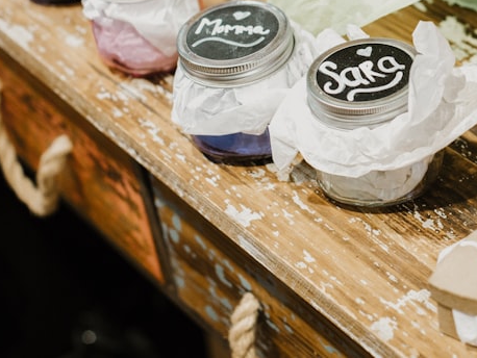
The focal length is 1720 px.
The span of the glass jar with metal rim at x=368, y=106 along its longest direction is 9.5 centimetres.
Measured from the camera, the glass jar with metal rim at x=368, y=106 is 95.4 centimetres away.
